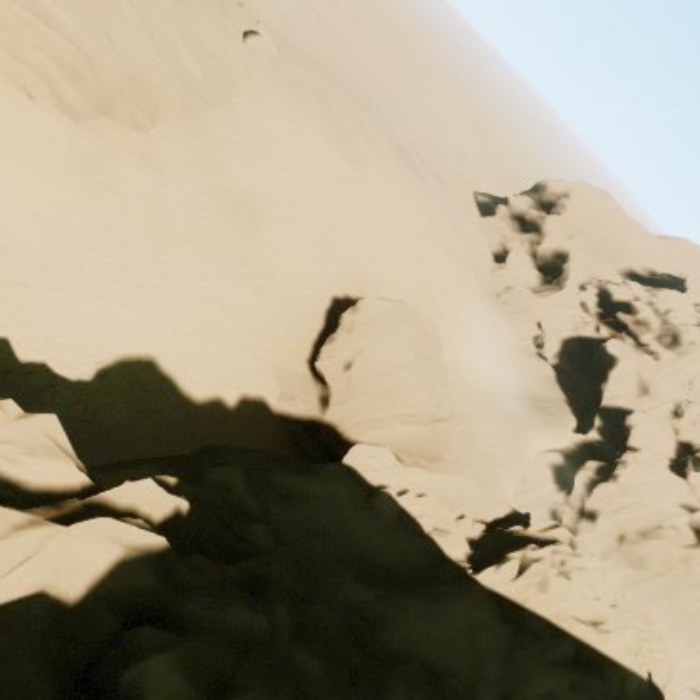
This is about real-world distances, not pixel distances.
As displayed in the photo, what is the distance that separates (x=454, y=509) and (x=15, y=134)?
22087 millimetres

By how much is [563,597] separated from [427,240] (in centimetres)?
3653

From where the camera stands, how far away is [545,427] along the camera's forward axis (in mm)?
44537

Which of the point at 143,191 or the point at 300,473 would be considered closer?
the point at 300,473

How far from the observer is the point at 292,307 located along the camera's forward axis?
29967 millimetres

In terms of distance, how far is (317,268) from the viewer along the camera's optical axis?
3263cm

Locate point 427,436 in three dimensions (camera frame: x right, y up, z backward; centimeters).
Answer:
(440, -475, -2975)

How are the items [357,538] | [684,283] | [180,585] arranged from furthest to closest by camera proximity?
[684,283] > [357,538] > [180,585]

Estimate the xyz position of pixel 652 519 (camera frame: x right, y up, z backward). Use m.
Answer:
(20.82, -11.62, -36.18)

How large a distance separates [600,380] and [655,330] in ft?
32.7

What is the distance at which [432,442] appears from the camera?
99.8ft

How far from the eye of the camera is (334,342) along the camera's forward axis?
29.2 m

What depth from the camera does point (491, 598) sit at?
15.3m

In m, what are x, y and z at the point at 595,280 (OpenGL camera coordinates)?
(30.39, 8.65, -64.59)

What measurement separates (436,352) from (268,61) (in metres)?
26.9

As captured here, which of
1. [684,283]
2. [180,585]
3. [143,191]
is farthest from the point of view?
[684,283]

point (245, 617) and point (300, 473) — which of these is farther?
point (300, 473)

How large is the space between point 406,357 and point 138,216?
14955 mm

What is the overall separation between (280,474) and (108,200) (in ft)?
54.2

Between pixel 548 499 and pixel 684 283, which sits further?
pixel 684 283

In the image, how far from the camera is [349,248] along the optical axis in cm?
3606

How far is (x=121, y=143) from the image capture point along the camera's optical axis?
2558 centimetres

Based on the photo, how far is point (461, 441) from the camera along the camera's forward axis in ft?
124
